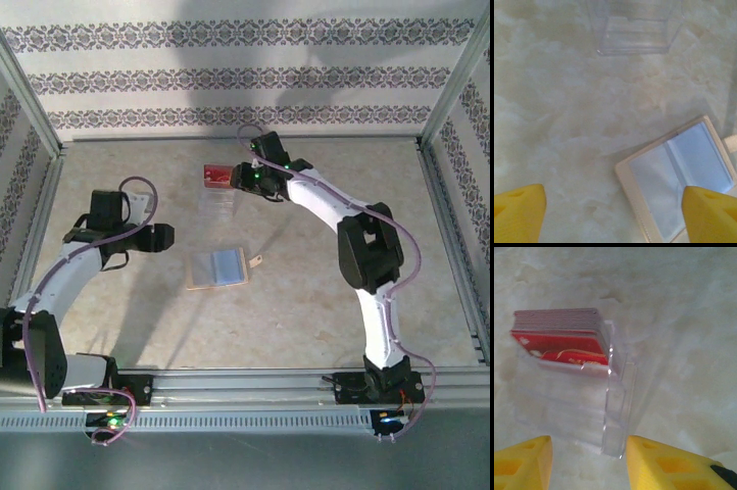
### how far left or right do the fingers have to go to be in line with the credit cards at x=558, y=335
left by 2.1cm

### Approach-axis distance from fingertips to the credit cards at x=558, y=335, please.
7.1cm

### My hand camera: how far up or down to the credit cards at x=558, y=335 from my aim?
up by 3.3cm

